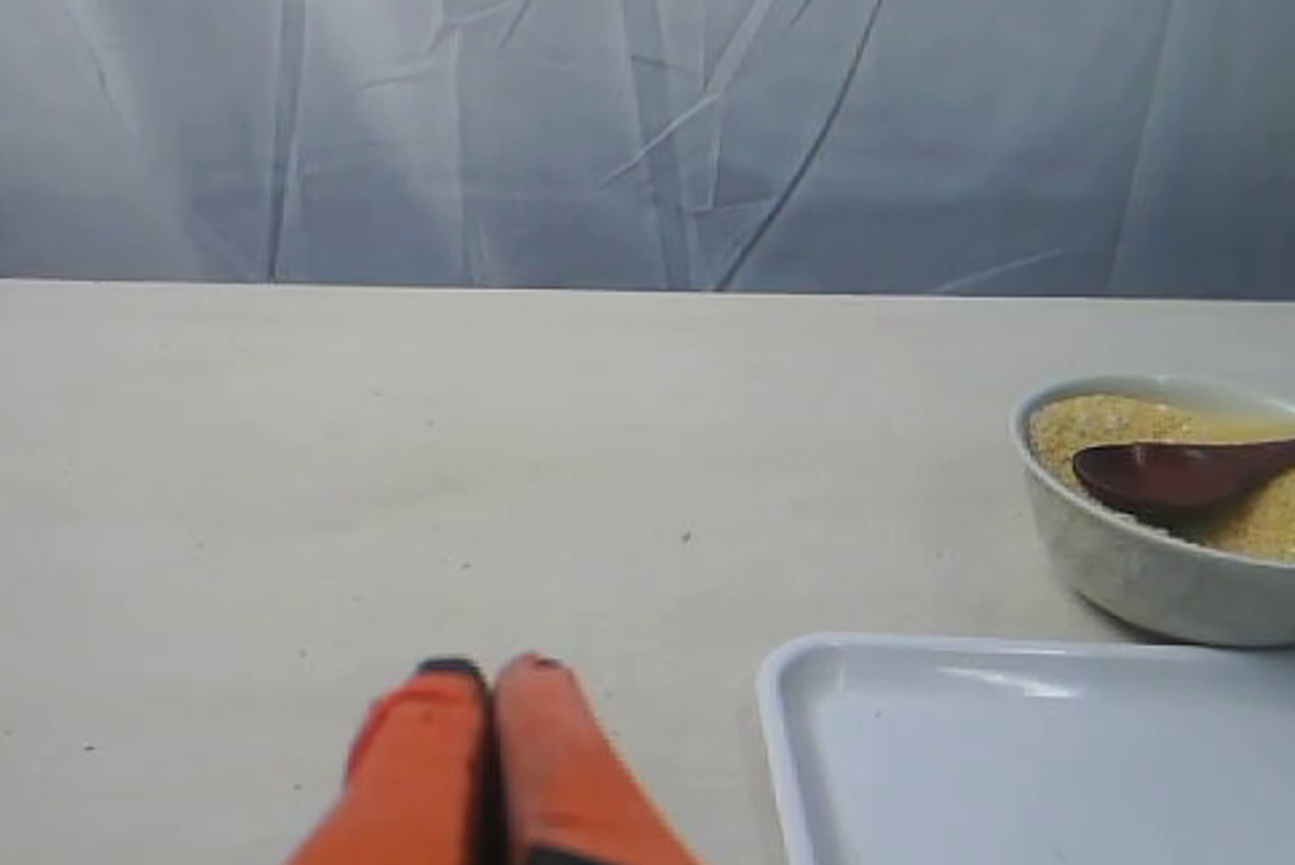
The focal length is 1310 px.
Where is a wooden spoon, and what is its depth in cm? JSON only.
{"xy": [1197, 472], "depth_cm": 47.9}
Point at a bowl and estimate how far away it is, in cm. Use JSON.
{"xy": [1170, 579], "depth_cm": 42.7}
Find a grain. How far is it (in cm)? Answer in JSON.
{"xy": [1087, 427], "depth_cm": 50.2}
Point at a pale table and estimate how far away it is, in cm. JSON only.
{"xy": [113, 569], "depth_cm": 49.6}
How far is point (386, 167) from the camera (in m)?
0.821
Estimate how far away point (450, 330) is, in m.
0.689
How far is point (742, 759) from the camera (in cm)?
40.4
